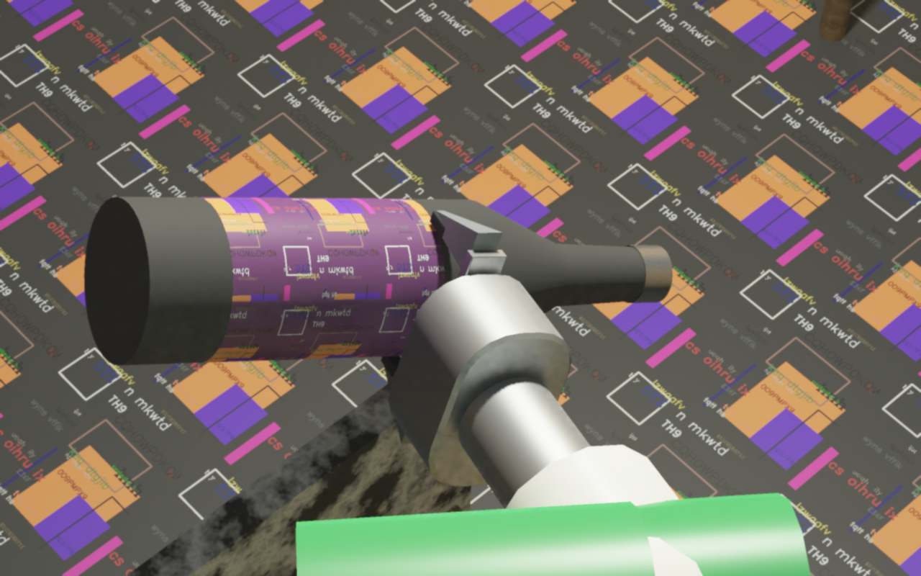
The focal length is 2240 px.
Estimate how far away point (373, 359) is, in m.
2.09
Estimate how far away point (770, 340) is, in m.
2.11
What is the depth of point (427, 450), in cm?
101.1
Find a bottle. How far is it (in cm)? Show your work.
Location: (312, 275)
Opposite edges: (378, 199), (378, 356)
Span in pixels = 356 − 199 = 157 px
Real span ≈ 7.4 cm
Depth = focal length × real span ÷ span in pixels = 2240 × 7.4 ÷ 157 = 105.6 cm
